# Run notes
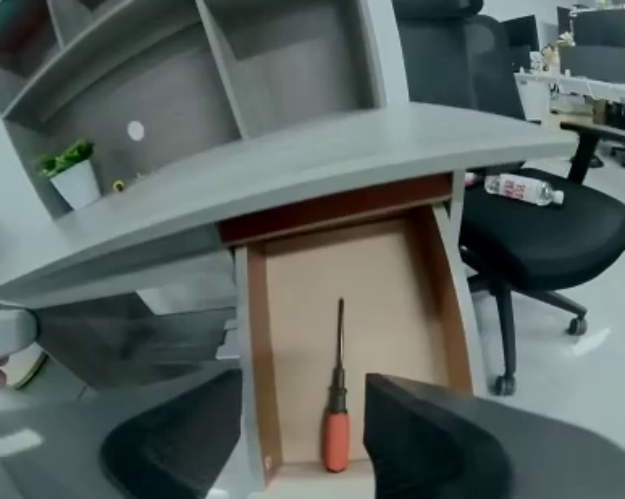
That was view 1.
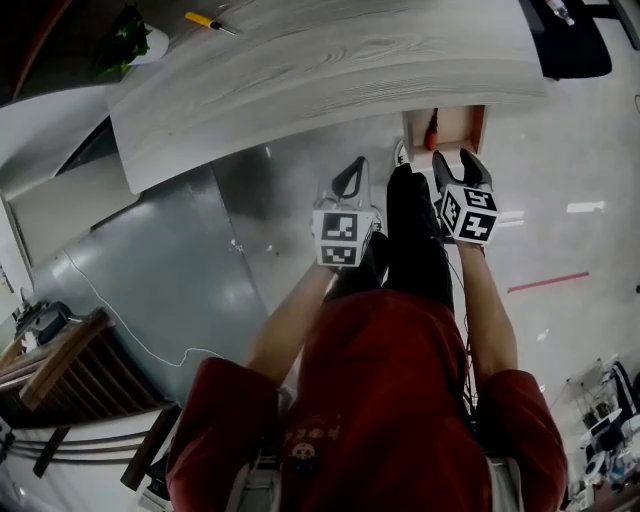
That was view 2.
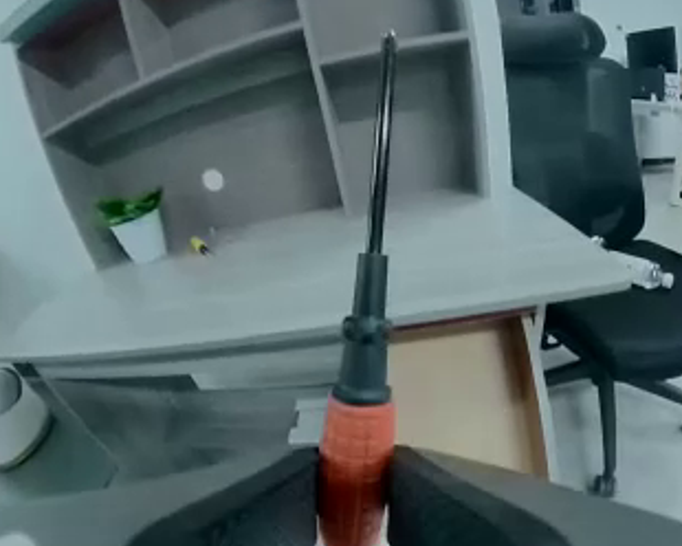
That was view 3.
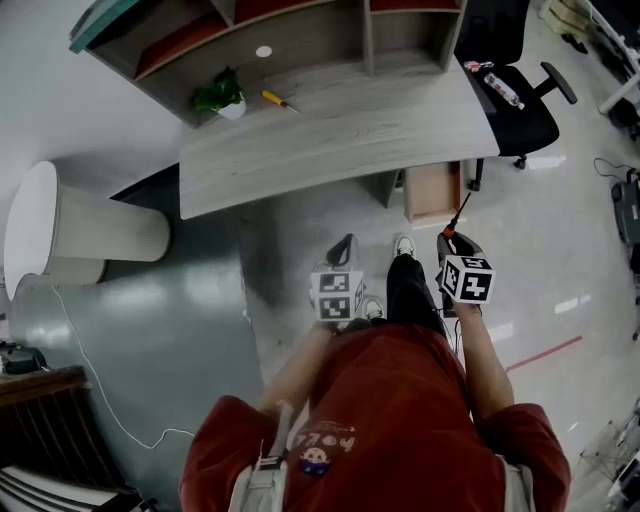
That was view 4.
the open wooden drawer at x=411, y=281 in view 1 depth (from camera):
24.6cm.
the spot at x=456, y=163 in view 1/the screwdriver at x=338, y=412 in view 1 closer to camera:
The spot at x=456, y=163 in view 1.
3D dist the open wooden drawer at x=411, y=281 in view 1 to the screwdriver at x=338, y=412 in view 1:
14.9cm.
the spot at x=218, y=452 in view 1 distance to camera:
7.1cm.
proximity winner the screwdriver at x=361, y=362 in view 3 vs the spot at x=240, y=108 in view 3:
The screwdriver at x=361, y=362 in view 3.
